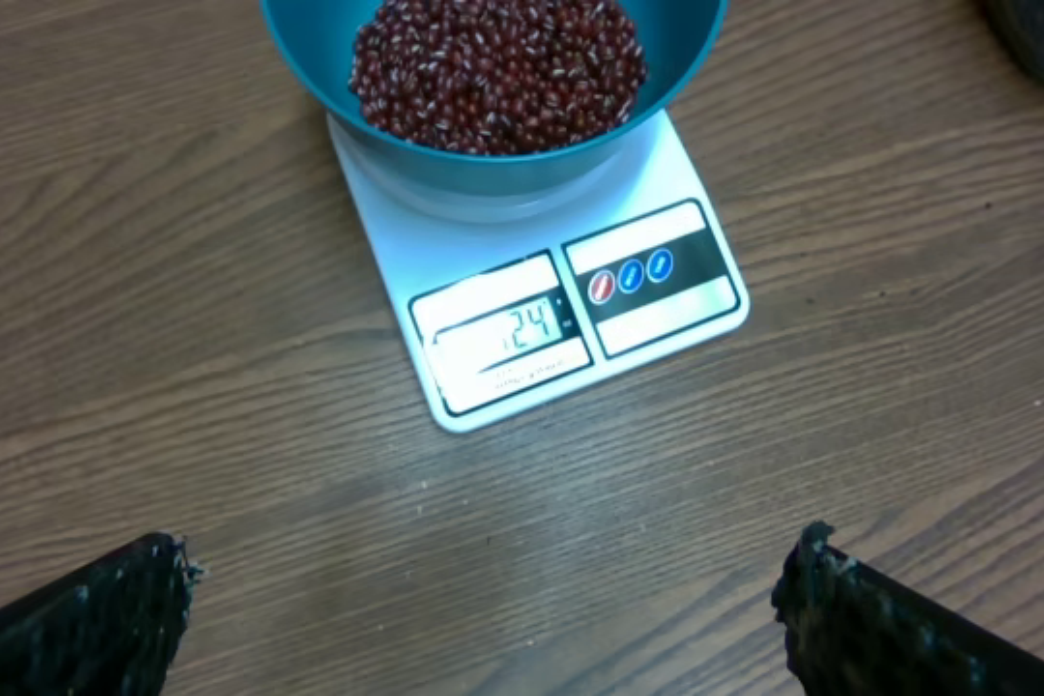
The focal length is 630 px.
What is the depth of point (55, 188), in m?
0.309
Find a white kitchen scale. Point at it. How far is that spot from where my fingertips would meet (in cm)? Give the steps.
Where the fingertips would meet: at (487, 571), depth ≈ 9.5 cm
White kitchen scale: at (571, 281), depth ≈ 28.0 cm
Forward = object depth − fingertip depth = 28.0 − 9.5 = 18.5 cm
Right of the fingertips ≈ 3.6 cm
Down from the fingertips ≈ -6.4 cm
Distance = √(forward² + right² + down²) = √(18.5² + 3.6² + (-6.4)²) = 19.9 cm
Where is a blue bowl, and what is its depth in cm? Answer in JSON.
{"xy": [505, 180], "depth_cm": 22.6}
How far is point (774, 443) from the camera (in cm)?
28.4
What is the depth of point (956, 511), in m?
0.279
